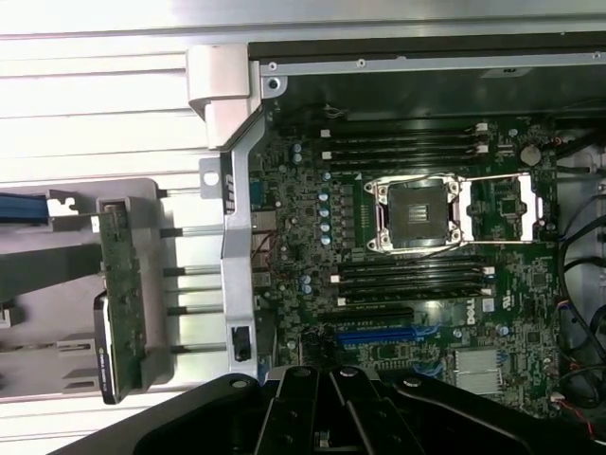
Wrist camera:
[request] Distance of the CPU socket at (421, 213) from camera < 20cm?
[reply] No.
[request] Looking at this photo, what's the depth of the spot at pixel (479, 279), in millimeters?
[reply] 357mm.
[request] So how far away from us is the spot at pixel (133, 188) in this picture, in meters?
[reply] 0.366m.
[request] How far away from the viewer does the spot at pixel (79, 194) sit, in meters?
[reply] 0.363m.
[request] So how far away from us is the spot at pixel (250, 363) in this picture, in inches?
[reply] 8.3in.
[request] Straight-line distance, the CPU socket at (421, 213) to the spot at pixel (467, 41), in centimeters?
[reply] 17.7cm.
